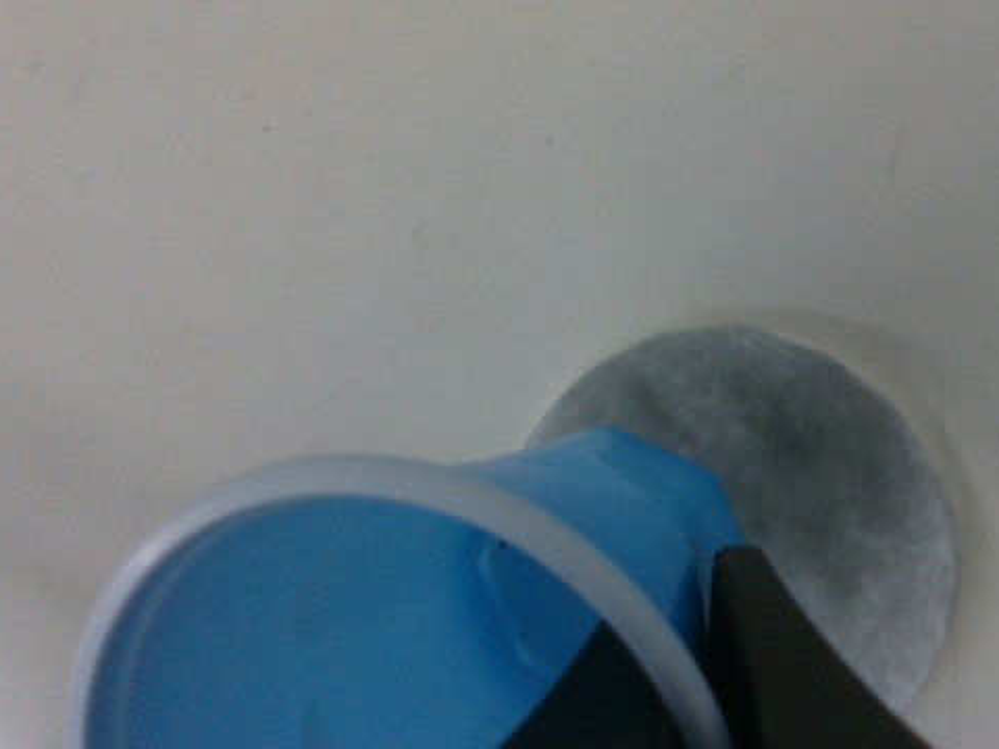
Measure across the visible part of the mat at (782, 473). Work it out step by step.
Real span ≈ 7.7 cm
Endpoints: (618, 354), (955, 598)
Span in pixels = √((955 - 618)² + (598 - 354)²) = 416 px
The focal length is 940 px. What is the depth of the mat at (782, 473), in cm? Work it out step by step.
Depth = focal length · real span / span in pixels = 940 · 7.7 / 416 = 17.4 cm
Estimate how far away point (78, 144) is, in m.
0.220
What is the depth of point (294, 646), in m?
0.146
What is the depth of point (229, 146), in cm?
21.2
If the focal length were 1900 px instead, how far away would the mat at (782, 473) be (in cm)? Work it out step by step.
Depth = focal length · real span / span in pixels = 1900 · 7.7 / 416 = 35.2 cm
